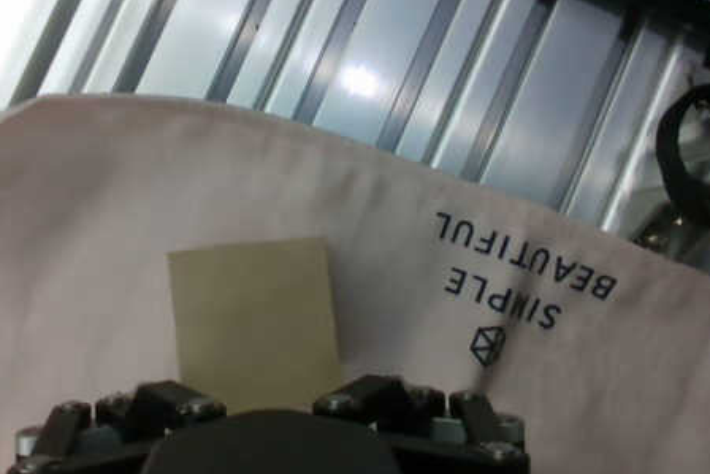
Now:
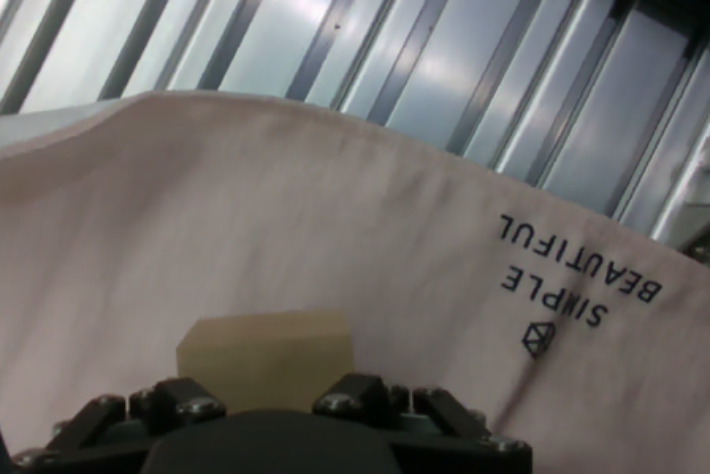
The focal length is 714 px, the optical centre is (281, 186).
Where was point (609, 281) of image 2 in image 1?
[559, 278]
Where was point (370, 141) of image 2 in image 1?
[294, 141]
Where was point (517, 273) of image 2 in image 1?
[460, 275]
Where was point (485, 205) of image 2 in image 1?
[420, 203]
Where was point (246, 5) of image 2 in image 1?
[157, 15]
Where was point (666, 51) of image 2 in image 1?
[600, 33]
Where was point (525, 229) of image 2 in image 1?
[464, 226]
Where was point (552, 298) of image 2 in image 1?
[498, 300]
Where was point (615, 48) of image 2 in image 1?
[546, 33]
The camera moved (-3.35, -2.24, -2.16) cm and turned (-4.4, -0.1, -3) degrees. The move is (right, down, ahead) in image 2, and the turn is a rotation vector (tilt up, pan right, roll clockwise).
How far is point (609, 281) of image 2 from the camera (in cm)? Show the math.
Same point in image 1: (559, 278)
Lens distortion: small
With the camera's turn undone = (559, 278) rotated by (4.4, 0.1, 3) degrees = (555, 237)
Shift in x = 555 - 609 = -54 px
Pixels from centre = 555 - 281 = 274 px
Depth = (focal length · move right - pixels from centre · move ahead) / shift = (714 · (-3.35) - 274 · (-2.16)) / (-54) = (-2391.9 - (-591.84)) / (-54) = -1800.06 / (-54) = 33.3 cm
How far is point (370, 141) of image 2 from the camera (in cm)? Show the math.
Same point in image 1: (294, 141)
Lens distortion: small
With the camera's turn undone = (294, 141) rotated by (4.4, 0.1, 3) degrees = (299, 86)
Shift in x = 299 - 370 = -71 px
Pixels from centre = 299 - 281 = 18 px
Depth = (focal length · move right - pixels from centre · move ahead) / shift = (714 · (-3.35) - 18 · (-2.16)) / (-71) = (-2391.9 - (-38.88)) / (-71) = -2353.02 / (-71) = 33.1 cm
